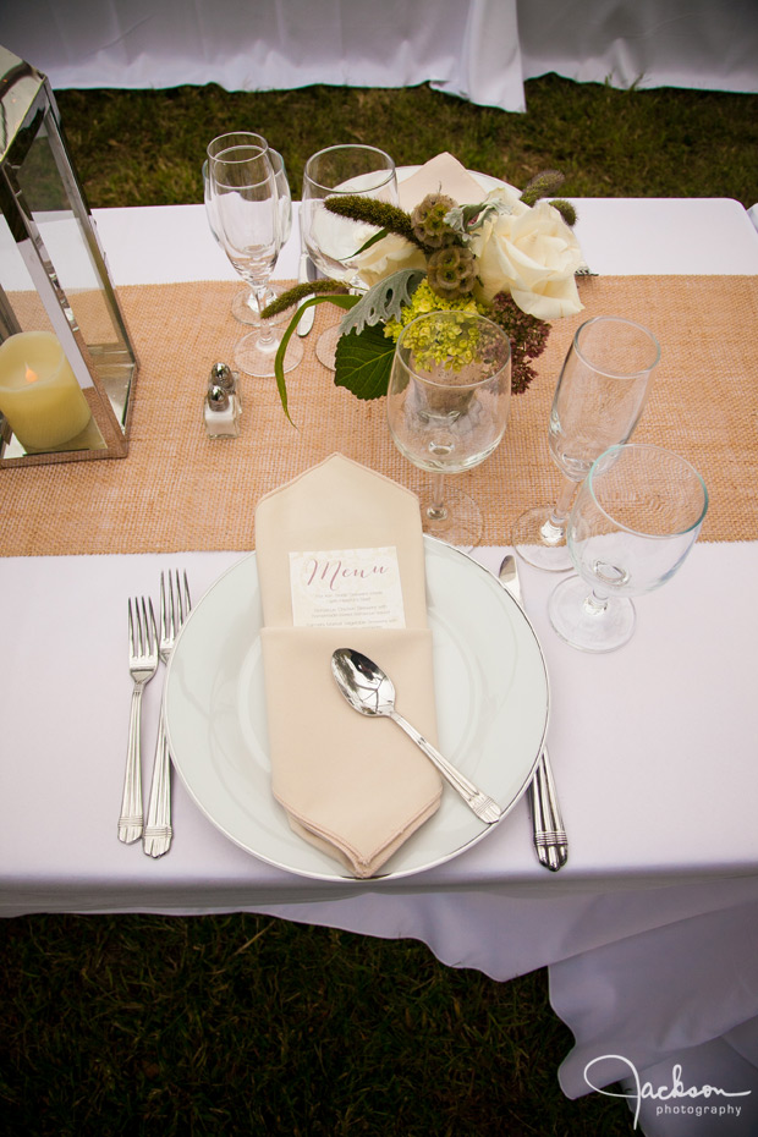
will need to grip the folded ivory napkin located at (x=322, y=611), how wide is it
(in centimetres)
About 11.1cm
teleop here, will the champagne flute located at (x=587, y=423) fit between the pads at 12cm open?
Yes
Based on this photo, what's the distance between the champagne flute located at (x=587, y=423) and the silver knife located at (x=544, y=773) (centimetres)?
About 25.0cm
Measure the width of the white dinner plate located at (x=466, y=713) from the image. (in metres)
About 0.250m
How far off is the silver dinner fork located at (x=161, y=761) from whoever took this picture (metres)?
About 0.630m
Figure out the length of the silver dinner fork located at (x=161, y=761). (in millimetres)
About 189mm
